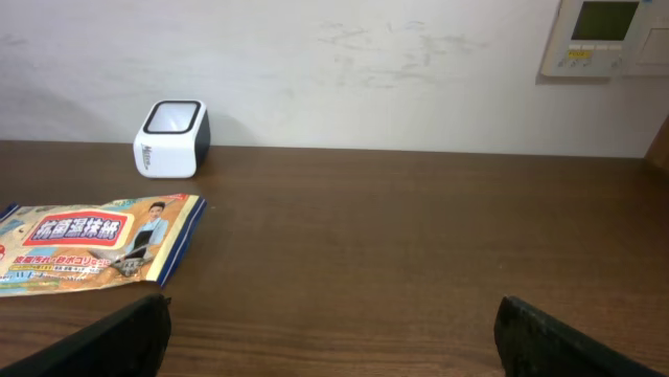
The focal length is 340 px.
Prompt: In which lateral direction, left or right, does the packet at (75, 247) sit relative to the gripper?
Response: Left

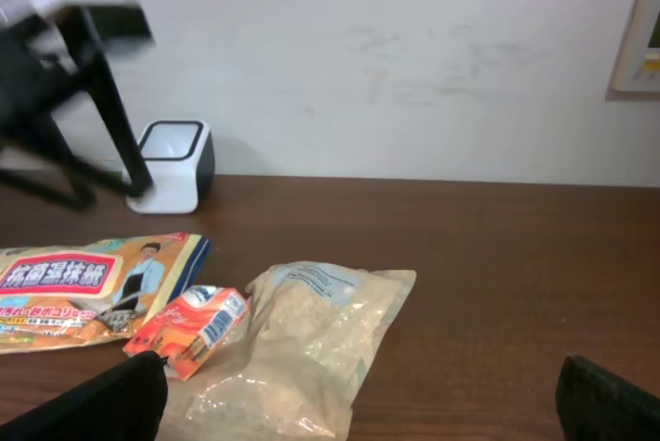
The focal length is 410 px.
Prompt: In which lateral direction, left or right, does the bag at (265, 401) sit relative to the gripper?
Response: Left

